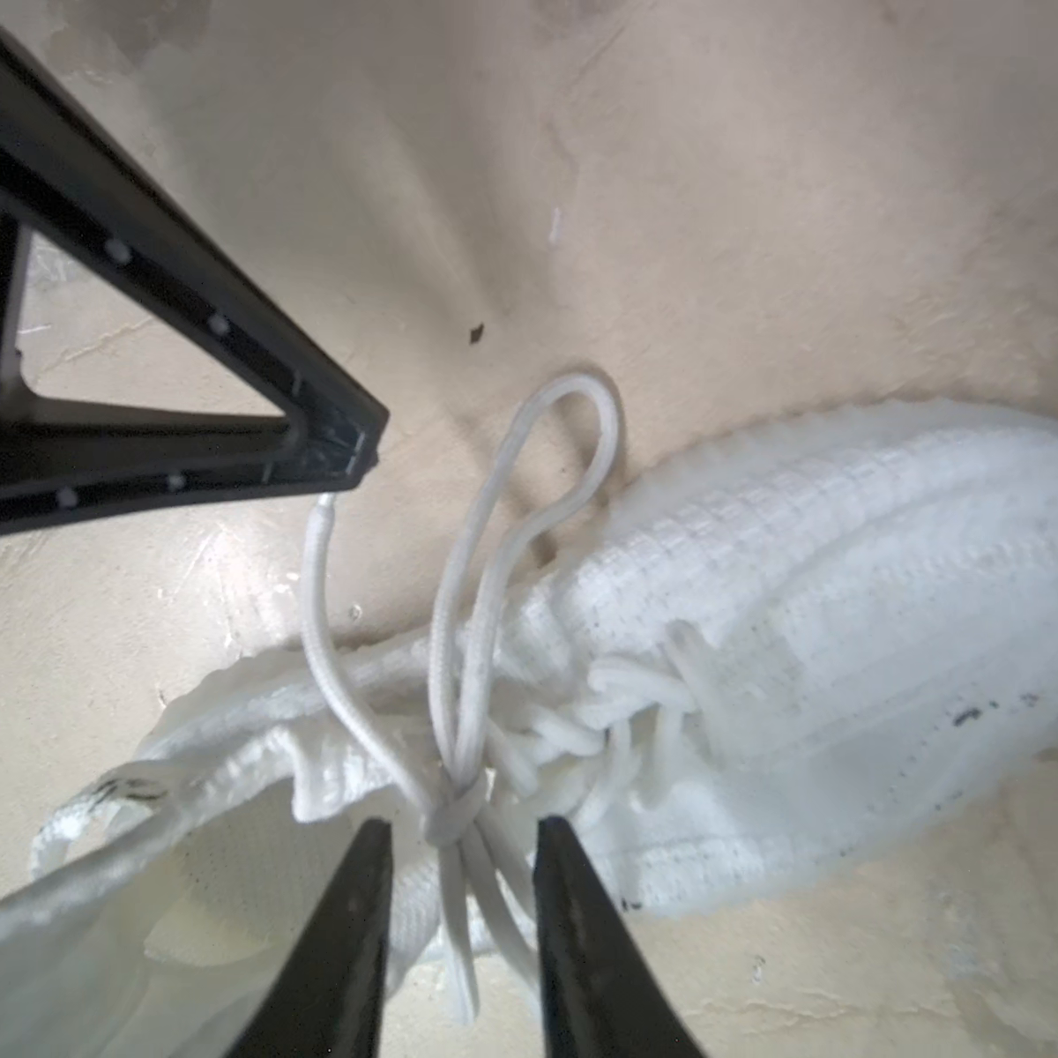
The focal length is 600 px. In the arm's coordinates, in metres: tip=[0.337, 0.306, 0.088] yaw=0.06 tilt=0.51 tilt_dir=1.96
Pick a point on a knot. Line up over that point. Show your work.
Knot: pixel (452, 817)
Going straight down, the gripper lands at: (467, 832)
Gap right in the image ≈ -0.002 m
Gap up in the image ≈ 0.003 m
Image right, in the arm's axes = (cos(yaw), sin(yaw)) = (cos(0.06), sin(0.06)) = (0.998, 0.060)
Image up, in the arm's axes = (-sin(yaw), cos(yaw)) = (-0.060, 0.998)
Move = gap right * image right + gap up * image up = -0.002 * (0.998, 0.060) + 0.003 * (-0.060, 0.998) = (-0.002, 0.003) m
Target = tip + move = (0.337, 0.306) + (-0.002, 0.003) = (0.335, 0.309) m
Distance to move = sqrt((-0.002)^2 + 0.003^2) = 0.004 m
Already lined up (within 0.02 m)? 0.004 < 0.02, so yes
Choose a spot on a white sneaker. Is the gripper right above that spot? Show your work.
White sneaker: pixel (858, 600)
Going straight down, the gripper lands at: (467, 832)
Gap right in the image ≈ 0.075 m
Gap up in the image ≈ 0.036 m
Image right, in the arm's axes = (cos(yaw), sin(yaw)) = (cos(0.06), sin(0.06)) = (0.998, 0.060)
Image up, in the arm's axes = (-sin(yaw), cos(yaw)) = (-0.060, 0.998)
Move = gap right * image right + gap up * image up = 0.075 * (0.998, 0.060) + 0.036 * (-0.060, 0.998) = (0.073, 0.040) m
Target = tip + move = (0.337, 0.306) + (0.073, 0.040) = (0.410, 0.346) m
Distance to move = sqrt(0.073^2 + 0.040^2) = 0.083 m
Lined up (within 0.02 m)? 0.083 >= 0.02, so no
